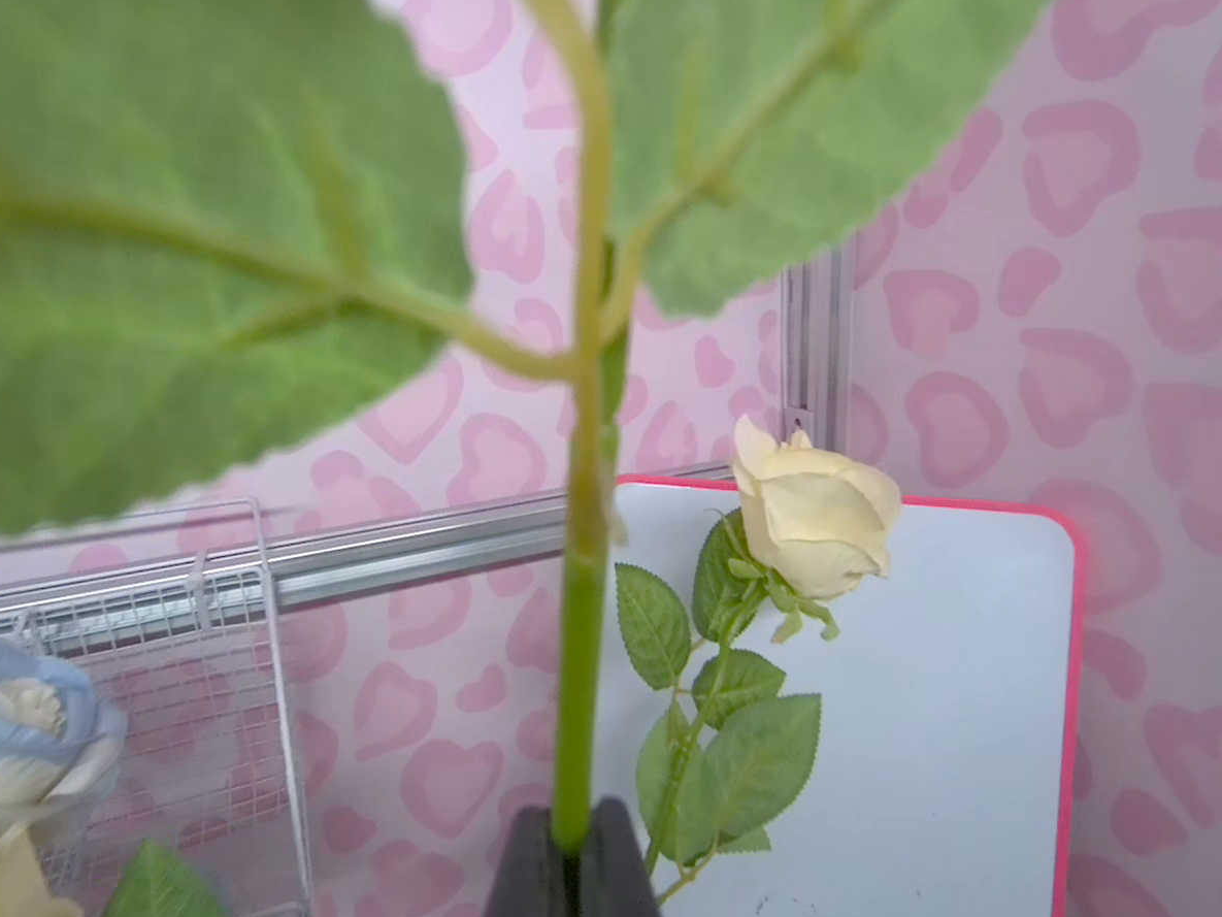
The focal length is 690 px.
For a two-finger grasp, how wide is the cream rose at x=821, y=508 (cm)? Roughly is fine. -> Maybe 6 centimetres.
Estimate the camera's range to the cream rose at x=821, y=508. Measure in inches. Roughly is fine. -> 11 inches from the camera.
